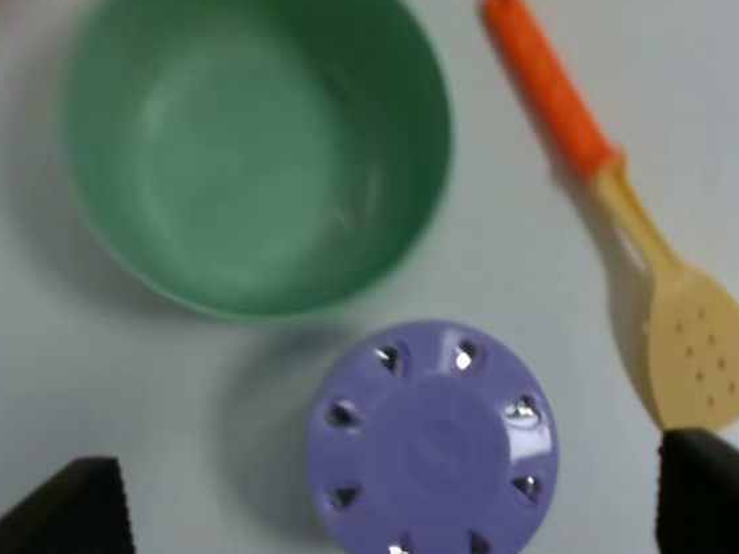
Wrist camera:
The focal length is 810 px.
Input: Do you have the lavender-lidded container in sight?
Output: Yes
